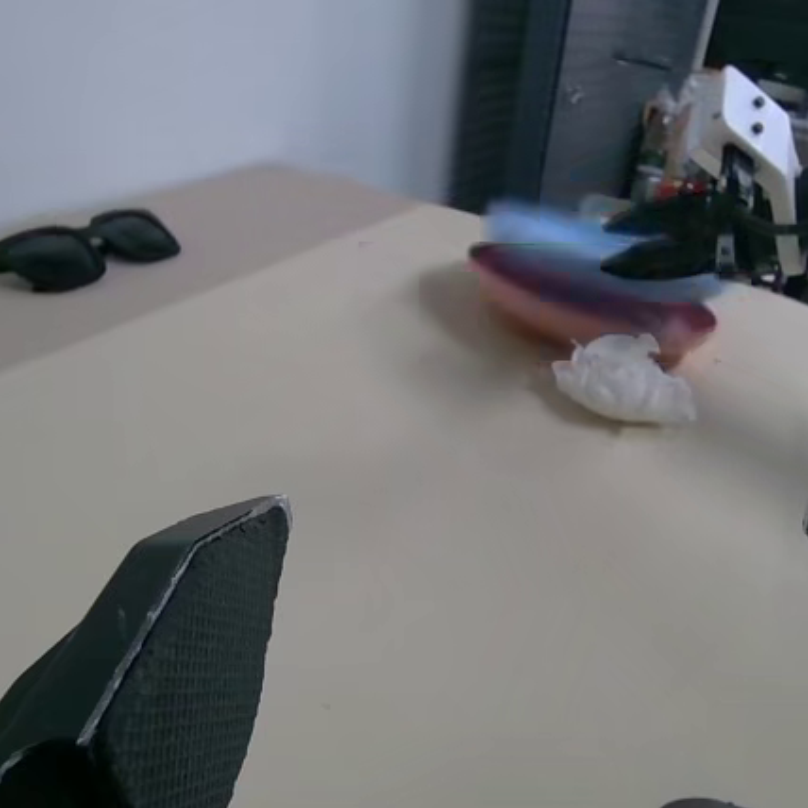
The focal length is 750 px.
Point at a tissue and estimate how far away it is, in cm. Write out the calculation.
Pixel: (612, 376)
Edges: (555, 379), (682, 379)
Apparent size = 682 - 555 = 127 px
Real size ≈ 7.4 cm
Depth = focal length · real size / apparent size = 750 · 7.4 / 127 = 43.7 cm
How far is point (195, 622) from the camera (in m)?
0.073
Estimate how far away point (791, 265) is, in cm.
40.5
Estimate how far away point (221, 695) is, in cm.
7.8
